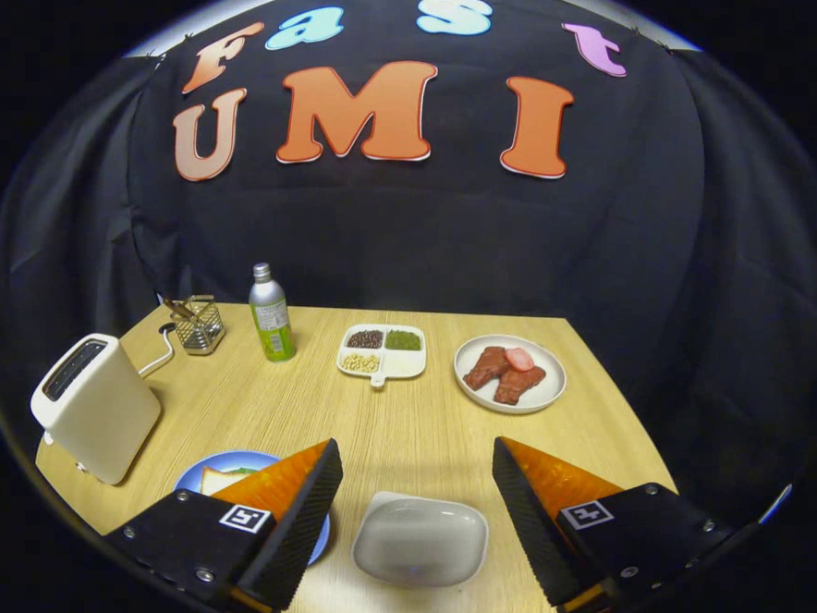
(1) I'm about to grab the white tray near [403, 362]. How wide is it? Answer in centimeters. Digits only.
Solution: 16.6
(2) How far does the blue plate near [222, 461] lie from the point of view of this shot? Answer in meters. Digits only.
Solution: 0.288
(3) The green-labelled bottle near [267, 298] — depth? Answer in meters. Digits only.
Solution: 0.470
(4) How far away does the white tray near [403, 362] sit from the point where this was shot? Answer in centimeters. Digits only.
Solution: 54.4
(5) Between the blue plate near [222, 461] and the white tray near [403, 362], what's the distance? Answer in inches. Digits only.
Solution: 14.2
